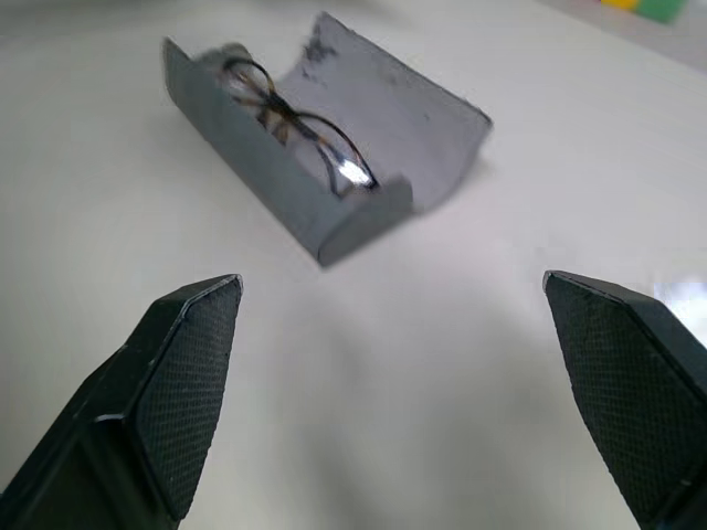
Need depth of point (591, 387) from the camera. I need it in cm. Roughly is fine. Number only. 8
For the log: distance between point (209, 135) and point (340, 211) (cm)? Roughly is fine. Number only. 11
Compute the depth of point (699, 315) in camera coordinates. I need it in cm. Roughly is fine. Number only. 20
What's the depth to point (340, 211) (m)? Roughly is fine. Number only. 0.19
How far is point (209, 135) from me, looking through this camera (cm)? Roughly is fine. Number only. 25
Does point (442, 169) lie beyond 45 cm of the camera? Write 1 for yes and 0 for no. 0
